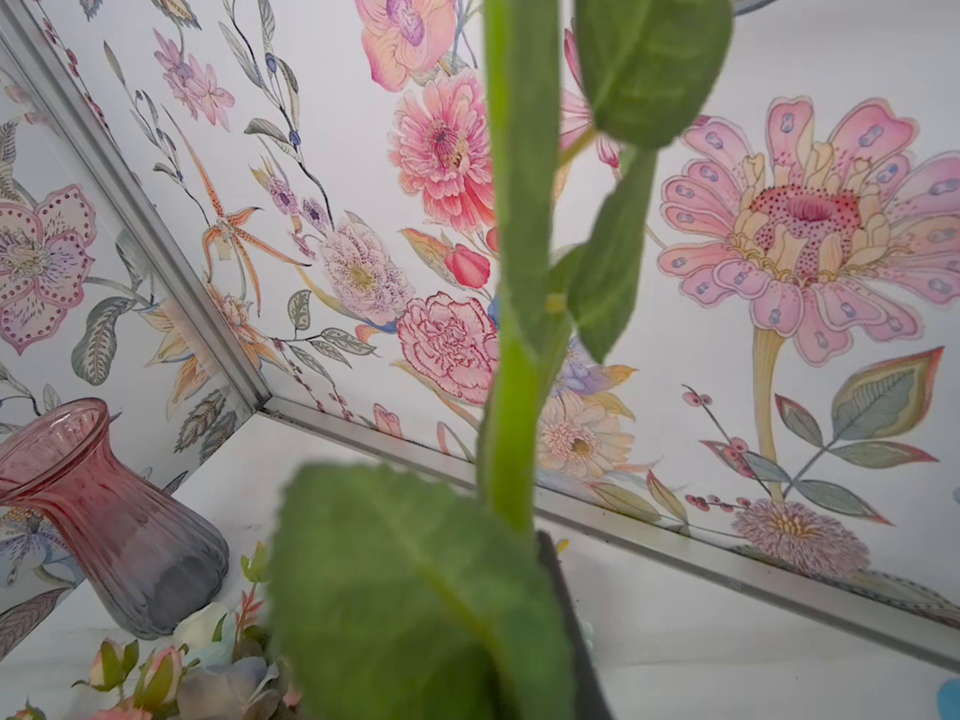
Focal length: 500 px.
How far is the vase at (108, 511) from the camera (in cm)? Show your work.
Actual span: about 22.1 cm
Edge pixels: (17, 432), (210, 598)
Apparent span = sqrt((210 - 17)^2 + (598 - 432)^2) = 255 px
Distance from the camera = focal length * actual span / apparent span = 500 * 22.1 / 255 = 43.3 cm
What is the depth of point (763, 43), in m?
0.228
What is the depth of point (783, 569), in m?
0.412
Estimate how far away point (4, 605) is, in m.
0.565
